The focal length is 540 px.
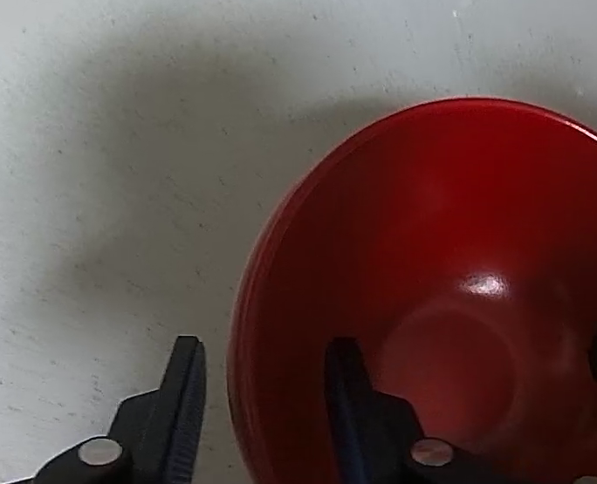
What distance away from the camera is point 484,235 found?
0.479 ft

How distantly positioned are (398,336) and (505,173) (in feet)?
0.18

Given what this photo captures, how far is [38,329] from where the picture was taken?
0.16 m

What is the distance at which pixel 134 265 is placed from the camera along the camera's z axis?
0.571 feet

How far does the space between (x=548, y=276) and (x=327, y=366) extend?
0.08 metres

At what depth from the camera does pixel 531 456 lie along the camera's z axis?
14.0 centimetres

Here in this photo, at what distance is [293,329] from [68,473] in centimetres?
5.8

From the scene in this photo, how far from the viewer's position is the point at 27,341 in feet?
0.53

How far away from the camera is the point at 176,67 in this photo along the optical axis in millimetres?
201

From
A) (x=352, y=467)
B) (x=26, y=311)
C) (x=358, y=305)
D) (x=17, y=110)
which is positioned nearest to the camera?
(x=352, y=467)

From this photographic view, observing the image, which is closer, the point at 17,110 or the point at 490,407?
the point at 490,407

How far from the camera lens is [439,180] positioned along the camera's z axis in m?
0.13

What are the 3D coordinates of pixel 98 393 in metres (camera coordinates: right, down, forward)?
(-0.063, 0.049, 0.159)

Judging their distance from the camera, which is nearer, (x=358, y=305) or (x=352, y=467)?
(x=352, y=467)

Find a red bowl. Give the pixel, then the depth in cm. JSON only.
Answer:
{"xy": [481, 269], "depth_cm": 15.2}

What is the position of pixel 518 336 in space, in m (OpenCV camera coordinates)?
(0.067, 0.029, 0.151)

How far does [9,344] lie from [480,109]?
160 mm

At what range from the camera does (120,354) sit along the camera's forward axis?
0.16 metres
